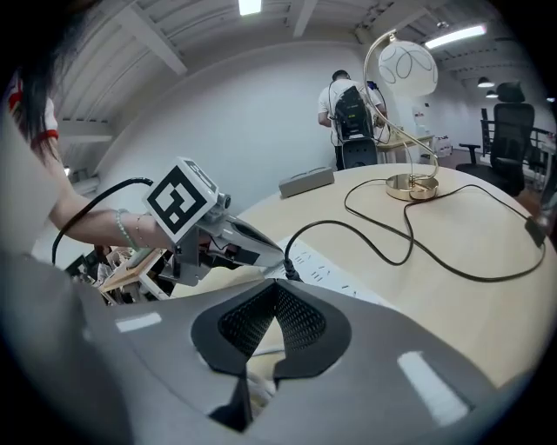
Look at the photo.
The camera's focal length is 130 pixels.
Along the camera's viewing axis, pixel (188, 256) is 0.13 m out.
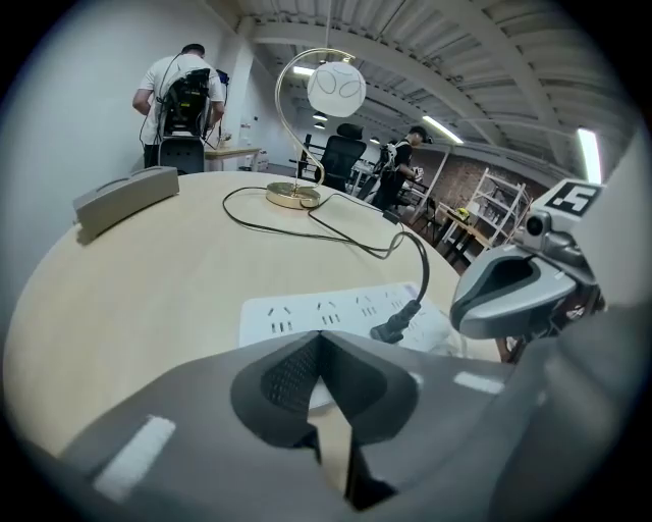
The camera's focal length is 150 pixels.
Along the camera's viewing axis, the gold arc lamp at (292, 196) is 0.34 m out.
